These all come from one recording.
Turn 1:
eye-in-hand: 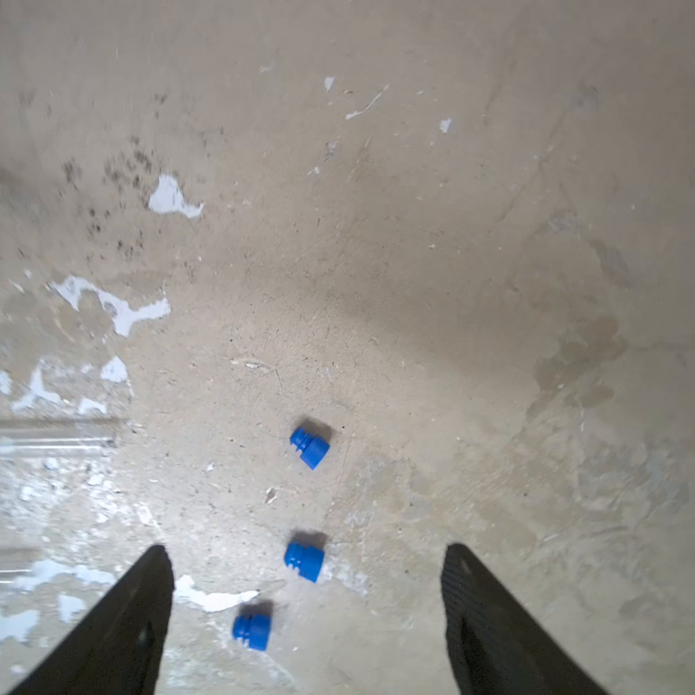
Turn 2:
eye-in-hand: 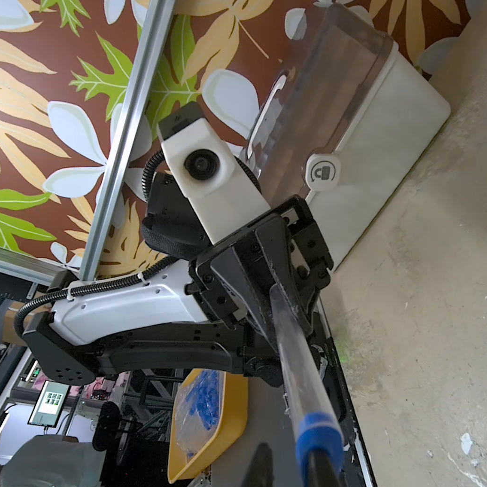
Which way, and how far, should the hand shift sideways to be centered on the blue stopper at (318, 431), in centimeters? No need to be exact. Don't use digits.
right one centimetre
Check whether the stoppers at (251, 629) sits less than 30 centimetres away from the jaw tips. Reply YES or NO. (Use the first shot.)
YES
